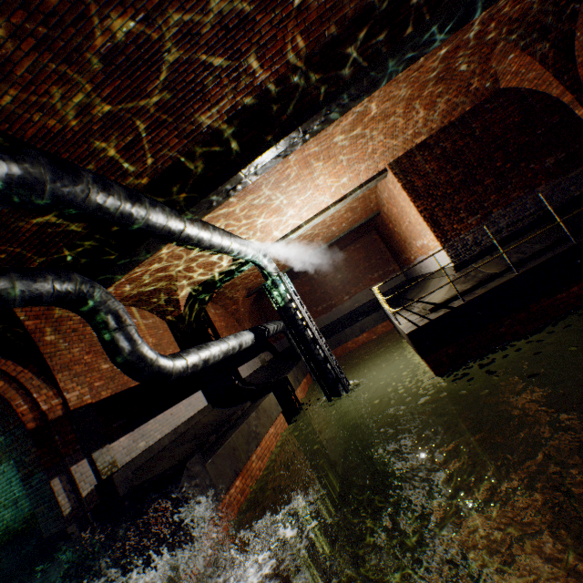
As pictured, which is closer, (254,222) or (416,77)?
(416,77)

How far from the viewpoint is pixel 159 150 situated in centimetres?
434

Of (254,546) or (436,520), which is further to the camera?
(436,520)

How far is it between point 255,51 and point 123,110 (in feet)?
6.02

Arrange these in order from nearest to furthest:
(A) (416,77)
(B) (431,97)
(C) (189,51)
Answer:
(C) (189,51)
(A) (416,77)
(B) (431,97)

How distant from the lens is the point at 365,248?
19109 millimetres

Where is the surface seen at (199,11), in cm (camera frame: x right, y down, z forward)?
(-97, -297, 309)

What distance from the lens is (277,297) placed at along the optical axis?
10.1 m

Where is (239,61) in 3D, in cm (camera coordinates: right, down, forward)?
(-68, -297, 377)

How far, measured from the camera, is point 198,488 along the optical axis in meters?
5.22

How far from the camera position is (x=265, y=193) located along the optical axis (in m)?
7.43

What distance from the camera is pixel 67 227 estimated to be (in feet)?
15.6

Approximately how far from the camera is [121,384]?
305 inches

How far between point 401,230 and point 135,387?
1123 centimetres

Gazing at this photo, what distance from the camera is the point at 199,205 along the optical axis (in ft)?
18.0

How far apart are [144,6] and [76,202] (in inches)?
86.1

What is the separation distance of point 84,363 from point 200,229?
425 cm

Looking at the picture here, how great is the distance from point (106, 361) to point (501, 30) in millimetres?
12231

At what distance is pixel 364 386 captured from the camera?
55.6ft

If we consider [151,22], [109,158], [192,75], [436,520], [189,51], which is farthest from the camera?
[436,520]

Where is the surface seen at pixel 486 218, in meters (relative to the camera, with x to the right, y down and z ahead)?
(5.76, -2.16, 8.59)

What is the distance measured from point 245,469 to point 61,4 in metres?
7.85

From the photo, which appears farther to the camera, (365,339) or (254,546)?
(365,339)
